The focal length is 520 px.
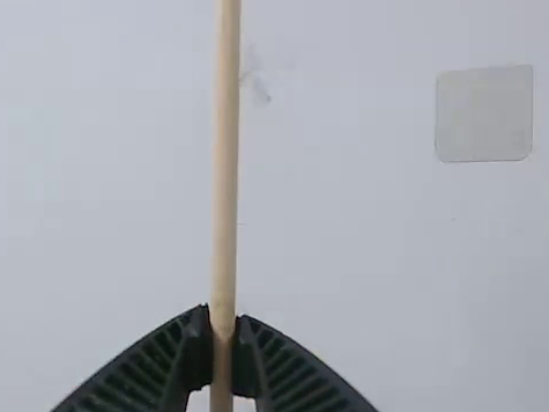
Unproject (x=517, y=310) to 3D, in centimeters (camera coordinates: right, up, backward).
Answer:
(15.5, -6.7, -33.7)

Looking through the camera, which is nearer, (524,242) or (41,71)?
(524,242)

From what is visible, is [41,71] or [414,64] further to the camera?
[41,71]

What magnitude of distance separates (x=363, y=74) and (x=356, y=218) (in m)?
0.10

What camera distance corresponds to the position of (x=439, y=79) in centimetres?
34.5

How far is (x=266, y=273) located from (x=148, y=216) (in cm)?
11.1

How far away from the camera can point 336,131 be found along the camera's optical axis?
0.36 meters

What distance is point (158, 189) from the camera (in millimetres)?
416

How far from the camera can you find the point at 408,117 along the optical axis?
351 mm

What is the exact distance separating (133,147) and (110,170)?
0.03 m

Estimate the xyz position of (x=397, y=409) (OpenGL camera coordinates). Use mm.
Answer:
(85, -141, -362)

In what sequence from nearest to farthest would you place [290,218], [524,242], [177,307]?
[524,242], [290,218], [177,307]

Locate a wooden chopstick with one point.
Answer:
[227, 115]

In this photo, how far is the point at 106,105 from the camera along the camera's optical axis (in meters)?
0.42

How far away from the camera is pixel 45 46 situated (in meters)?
0.45

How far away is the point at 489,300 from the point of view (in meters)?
0.34

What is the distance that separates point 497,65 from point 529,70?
0.063 ft

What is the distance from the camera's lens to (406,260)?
35.3 cm
